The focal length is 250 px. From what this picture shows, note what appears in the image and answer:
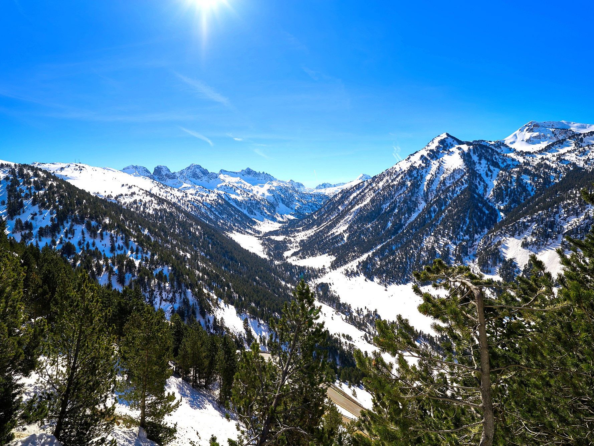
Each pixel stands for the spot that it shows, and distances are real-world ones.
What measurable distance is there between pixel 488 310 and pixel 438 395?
331 centimetres

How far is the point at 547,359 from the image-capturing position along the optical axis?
8503mm

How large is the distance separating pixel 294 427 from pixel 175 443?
20615 millimetres

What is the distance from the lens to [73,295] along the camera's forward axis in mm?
13286

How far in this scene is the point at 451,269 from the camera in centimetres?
702

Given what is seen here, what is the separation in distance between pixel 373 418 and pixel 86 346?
14.9 m

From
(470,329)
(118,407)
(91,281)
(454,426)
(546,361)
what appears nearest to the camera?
(470,329)

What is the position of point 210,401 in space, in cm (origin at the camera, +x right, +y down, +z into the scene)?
(-1414, 2866, 4032)

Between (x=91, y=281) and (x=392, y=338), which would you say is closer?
(x=392, y=338)

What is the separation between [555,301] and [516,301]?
6.57ft

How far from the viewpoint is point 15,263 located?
12789mm

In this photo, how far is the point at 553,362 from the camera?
8.48 m

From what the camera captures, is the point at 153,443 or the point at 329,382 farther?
the point at 153,443

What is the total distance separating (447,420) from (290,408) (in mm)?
5970

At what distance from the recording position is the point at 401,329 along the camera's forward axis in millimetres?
7511

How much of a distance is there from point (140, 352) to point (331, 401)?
55.1 ft

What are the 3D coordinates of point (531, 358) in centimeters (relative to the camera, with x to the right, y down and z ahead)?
(751, 437, 858)

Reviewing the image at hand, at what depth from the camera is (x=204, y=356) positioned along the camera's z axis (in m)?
42.6

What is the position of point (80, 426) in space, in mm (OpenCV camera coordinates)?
(-11670, 10922, 13102)

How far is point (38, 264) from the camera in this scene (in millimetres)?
46738

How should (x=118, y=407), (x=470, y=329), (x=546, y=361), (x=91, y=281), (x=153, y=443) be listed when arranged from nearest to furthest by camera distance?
1. (x=470, y=329)
2. (x=546, y=361)
3. (x=91, y=281)
4. (x=153, y=443)
5. (x=118, y=407)

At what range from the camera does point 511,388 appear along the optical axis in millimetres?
8861

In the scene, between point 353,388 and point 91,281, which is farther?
point 353,388
